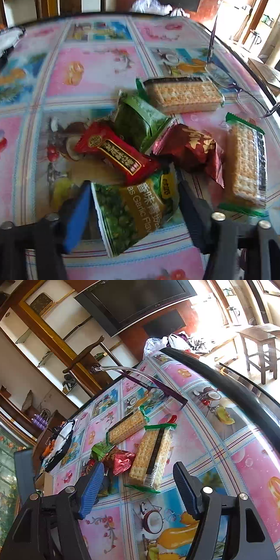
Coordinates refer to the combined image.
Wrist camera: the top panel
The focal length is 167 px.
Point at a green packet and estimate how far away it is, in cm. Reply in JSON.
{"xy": [139, 120], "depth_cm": 13.2}
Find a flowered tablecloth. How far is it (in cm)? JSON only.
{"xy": [96, 71], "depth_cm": 20.3}
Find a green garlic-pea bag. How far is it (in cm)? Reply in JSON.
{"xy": [136, 209], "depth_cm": 10.0}
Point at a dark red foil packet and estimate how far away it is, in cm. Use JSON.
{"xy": [190, 147], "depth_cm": 12.3}
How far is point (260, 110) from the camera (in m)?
0.196
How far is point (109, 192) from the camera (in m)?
0.105
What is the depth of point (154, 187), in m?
0.108
